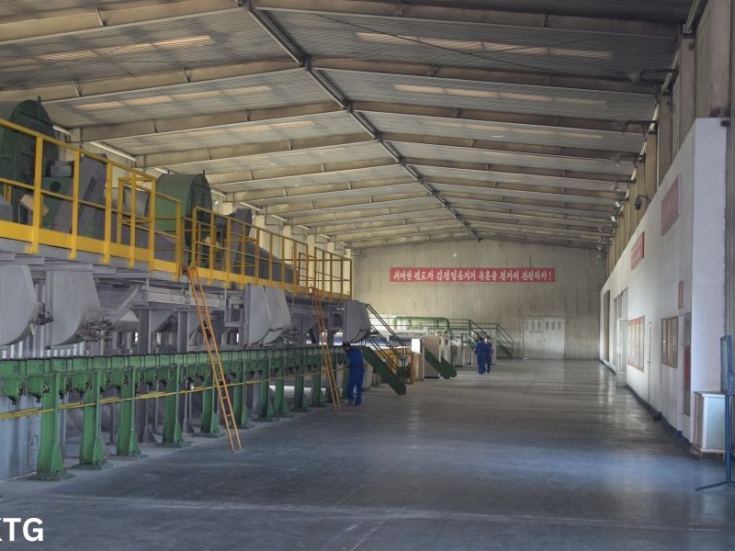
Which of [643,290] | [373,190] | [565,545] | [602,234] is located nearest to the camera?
[565,545]

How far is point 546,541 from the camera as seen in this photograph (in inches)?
315

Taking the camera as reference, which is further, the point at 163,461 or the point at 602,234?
the point at 602,234

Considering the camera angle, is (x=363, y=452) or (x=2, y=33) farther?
(x=2, y=33)

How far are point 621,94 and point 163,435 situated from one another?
13.9 metres

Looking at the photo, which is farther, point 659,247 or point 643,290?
point 643,290

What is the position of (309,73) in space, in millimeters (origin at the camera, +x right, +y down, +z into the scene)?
(-1528, -5305, 22197)

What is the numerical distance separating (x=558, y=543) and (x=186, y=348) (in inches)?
363

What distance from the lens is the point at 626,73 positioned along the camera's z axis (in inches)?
774

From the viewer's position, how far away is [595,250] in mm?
52593

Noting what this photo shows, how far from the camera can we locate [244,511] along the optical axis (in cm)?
911

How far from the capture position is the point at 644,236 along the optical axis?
22548mm

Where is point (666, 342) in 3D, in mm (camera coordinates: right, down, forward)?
(6172, 1375, 17527)

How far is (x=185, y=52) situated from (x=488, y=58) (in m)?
7.33

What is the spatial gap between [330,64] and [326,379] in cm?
843

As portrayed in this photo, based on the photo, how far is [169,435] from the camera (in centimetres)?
1394

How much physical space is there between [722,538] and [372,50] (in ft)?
49.7

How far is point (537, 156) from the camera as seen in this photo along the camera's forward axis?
28.8m

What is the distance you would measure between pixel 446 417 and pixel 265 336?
17.2ft

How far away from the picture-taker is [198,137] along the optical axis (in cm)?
2798

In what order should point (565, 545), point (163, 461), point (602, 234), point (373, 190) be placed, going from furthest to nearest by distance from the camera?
point (602, 234), point (373, 190), point (163, 461), point (565, 545)

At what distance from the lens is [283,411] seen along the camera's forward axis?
18.7 meters

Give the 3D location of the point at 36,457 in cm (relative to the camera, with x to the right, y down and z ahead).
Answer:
(-444, 244, 1135)
